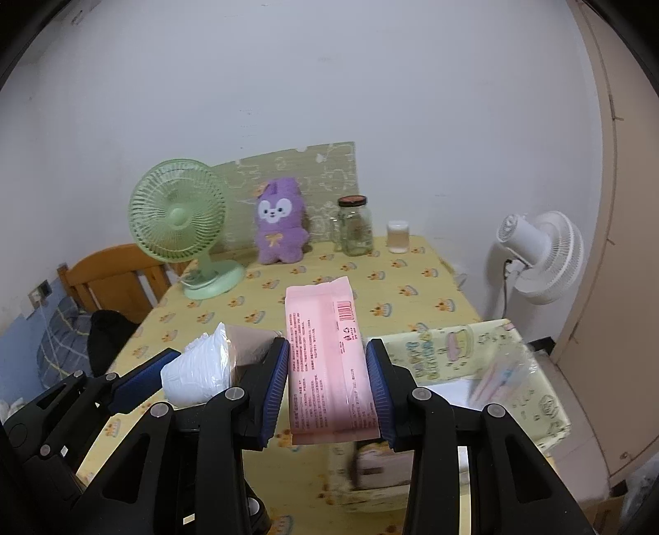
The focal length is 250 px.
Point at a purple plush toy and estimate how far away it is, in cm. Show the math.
Pixel: (280, 222)
Endpoints: (254, 221), (303, 219)
Size in pixels = √((303 - 254)² + (221 - 219)²) = 49 px
Real size ≈ 12.6 cm
Depth = focal length × real size / size in pixels = 250 × 12.6 / 49 = 64.3 cm
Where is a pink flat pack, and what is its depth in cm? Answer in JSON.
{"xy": [325, 362], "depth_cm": 11.4}
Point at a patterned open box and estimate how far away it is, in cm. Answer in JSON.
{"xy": [474, 362], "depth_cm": 24.6}
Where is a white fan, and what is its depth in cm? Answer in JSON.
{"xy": [540, 255], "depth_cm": 51.0}
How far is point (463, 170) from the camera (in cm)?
59.9
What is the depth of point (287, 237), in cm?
60.9
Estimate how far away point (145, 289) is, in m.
0.816
